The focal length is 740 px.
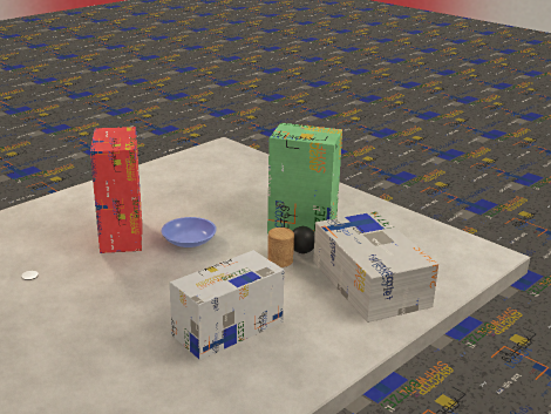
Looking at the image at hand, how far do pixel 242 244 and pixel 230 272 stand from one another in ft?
0.721

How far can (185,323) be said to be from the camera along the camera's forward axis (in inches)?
33.51

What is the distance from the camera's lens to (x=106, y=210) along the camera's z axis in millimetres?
1034

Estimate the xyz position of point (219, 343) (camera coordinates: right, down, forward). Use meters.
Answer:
(-0.065, 0.158, 0.860)

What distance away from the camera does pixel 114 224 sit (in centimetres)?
104.6

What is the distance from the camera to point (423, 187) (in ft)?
9.391

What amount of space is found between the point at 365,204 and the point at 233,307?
0.436m

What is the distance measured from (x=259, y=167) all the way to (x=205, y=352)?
1.845 ft

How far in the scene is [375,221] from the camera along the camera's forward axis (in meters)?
1.030

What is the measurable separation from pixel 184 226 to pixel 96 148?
0.636ft

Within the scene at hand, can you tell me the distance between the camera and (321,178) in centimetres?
106.3

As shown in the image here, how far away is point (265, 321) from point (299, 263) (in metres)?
0.169

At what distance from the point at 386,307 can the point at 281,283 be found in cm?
13.8

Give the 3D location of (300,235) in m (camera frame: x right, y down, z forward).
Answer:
(0.036, 0.040, 1.053)

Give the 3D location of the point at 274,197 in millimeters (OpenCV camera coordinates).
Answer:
(-1, -14, 1096)

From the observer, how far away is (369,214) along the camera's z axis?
104.9cm

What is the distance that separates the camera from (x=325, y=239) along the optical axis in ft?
3.290

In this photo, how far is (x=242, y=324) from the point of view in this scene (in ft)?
2.864
